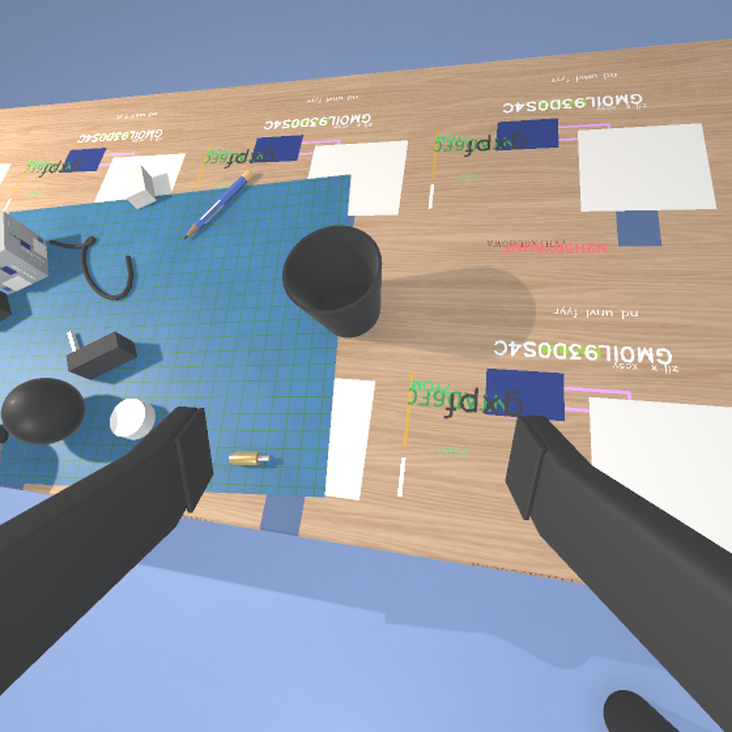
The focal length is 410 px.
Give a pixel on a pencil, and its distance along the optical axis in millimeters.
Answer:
(220,201), 503 millimeters

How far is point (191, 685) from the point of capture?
36.26 inches

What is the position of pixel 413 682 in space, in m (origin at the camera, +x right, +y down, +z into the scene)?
(0.098, 0.651, 0.845)

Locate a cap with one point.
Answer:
(132,418)

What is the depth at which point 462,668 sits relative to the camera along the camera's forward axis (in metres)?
0.84

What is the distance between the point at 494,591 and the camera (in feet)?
2.87

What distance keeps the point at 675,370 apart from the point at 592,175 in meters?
0.22

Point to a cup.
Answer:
(336,279)

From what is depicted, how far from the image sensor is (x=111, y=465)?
0.09 meters

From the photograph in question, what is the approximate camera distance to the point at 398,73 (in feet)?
1.76

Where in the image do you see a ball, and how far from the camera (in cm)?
[43, 411], 38.6 cm

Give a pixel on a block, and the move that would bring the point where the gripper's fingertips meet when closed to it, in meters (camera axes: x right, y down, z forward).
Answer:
[101, 356], offset (-0.275, -0.033, 0.312)

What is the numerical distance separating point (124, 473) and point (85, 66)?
261.4 cm

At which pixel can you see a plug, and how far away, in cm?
(247, 458), 37.7 cm

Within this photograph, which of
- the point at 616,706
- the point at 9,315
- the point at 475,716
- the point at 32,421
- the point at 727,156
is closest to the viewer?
the point at 32,421

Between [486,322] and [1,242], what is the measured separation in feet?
1.82

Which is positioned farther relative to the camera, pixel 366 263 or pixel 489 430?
pixel 366 263

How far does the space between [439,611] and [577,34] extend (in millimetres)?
1808

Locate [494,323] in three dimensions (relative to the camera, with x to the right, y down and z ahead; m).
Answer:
(0.122, -0.040, 0.391)

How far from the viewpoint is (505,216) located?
43.0cm

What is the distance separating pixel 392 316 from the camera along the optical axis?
0.41 metres

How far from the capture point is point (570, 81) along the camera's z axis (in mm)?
477

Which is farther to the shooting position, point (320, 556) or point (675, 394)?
point (320, 556)
